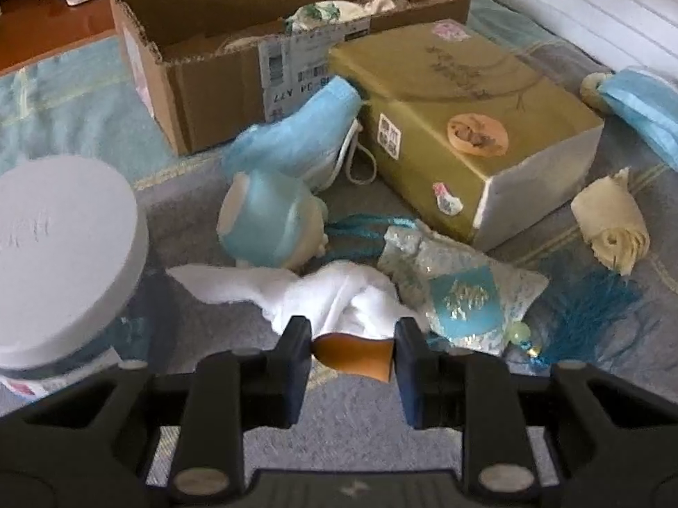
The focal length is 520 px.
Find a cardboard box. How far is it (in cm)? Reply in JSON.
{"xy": [469, 132], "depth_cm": 23.5}
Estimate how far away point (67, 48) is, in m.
0.40
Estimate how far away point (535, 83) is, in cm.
27.0
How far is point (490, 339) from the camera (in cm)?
21.1
